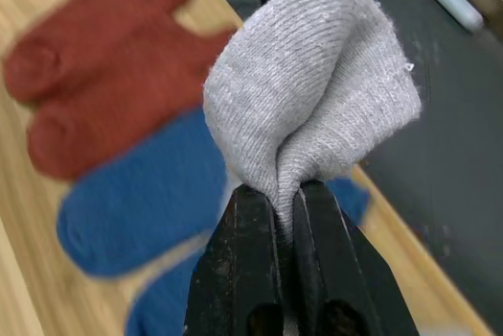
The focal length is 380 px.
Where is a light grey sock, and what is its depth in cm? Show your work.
Location: (315, 86)
Endpoints: (237, 174), (382, 11)
Span in pixels = √((382 - 237)² + (174 - 11)²) = 218 px
Actual span ≈ 5.3 cm
Distance = focal length × actual span / span in pixels = 380 × 5.3 / 218 = 9.2 cm
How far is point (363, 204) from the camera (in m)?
0.260
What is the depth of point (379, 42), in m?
0.093
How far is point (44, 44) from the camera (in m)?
0.330
